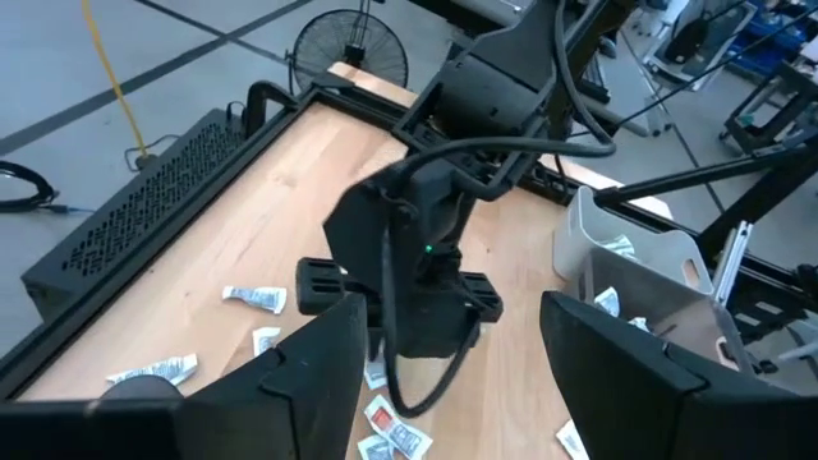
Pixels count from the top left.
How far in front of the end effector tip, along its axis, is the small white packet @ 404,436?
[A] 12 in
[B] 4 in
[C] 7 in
[C] 7 in

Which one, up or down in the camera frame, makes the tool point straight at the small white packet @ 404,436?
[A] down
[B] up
[A] down

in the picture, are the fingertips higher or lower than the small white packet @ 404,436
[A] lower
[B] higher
[B] higher

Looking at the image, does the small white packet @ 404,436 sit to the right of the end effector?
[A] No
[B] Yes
[A] No

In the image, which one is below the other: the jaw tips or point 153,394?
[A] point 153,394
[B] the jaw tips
[A] point 153,394

